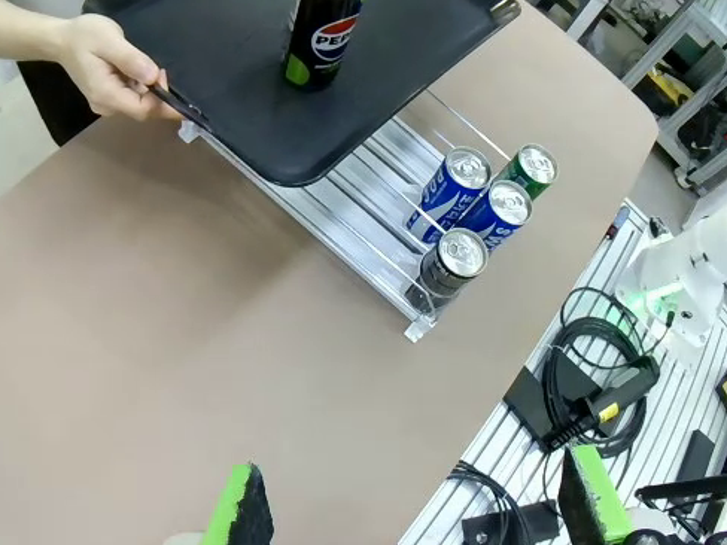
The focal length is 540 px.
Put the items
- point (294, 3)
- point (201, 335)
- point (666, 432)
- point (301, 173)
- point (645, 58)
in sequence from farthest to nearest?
point (645, 58)
point (666, 432)
point (201, 335)
point (294, 3)
point (301, 173)

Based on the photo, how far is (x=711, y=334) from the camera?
939 mm

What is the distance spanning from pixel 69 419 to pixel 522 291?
552 millimetres

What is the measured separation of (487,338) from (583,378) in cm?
28.1

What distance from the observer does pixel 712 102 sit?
2075 mm

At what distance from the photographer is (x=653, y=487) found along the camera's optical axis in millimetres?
658

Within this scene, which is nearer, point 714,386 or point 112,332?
point 112,332

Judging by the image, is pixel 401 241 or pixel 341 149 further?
pixel 401 241

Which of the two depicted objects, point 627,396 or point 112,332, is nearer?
point 112,332

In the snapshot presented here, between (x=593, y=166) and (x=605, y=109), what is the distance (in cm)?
15.4

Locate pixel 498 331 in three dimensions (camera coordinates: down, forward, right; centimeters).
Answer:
(7.1, 64.1, 16.4)

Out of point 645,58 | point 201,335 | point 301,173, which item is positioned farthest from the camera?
point 645,58

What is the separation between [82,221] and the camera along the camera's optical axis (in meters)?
0.555

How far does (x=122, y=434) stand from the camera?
1.598 feet

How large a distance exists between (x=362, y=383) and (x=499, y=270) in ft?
0.776

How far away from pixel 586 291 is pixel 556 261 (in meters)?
0.224

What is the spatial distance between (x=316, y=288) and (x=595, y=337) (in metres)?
0.523

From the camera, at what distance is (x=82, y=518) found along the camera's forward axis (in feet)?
1.457

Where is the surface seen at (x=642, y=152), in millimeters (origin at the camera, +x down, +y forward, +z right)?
(-219, 859, 494)

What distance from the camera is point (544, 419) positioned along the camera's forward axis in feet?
2.496

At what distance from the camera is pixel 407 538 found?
2.144 feet

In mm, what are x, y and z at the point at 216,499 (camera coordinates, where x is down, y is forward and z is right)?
(223, 488, -147)

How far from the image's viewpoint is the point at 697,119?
2153 millimetres
